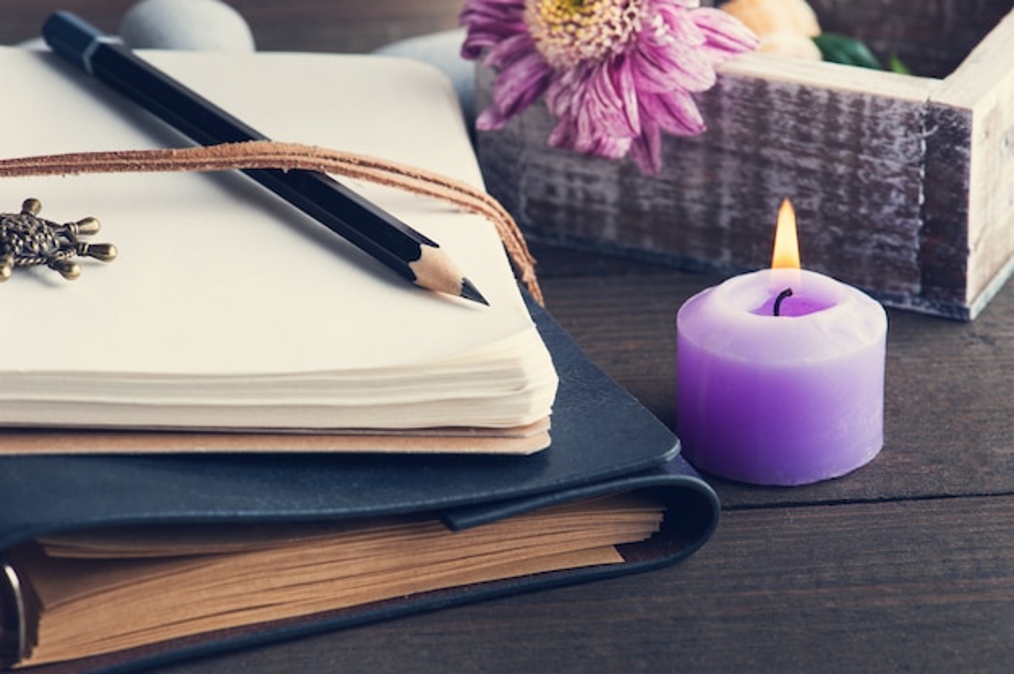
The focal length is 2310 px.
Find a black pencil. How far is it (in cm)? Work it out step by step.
Position in the image: (282, 183)
Edge pixels: (46, 21), (486, 303)
Span in the image = sqrt((486 - 46)**2 + (303 - 21)**2) = 523 px
True span ~ 9.6 cm
Distance from the camera = focal length * true span / span in the image = 2310 * 9.6 / 523 = 42.4 cm
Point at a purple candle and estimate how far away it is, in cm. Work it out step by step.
Position in the image: (781, 375)
Edge pixels: (762, 482), (788, 206)
Span in the image = sqrt((788 - 762)**2 + (482 - 206)**2) = 277 px
True span ~ 4.8 cm
Distance from the camera = focal length * true span / span in the image = 2310 * 4.8 / 277 = 40.0 cm
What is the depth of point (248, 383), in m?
0.367
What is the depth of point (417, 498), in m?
0.367
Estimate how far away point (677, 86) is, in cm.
45.7
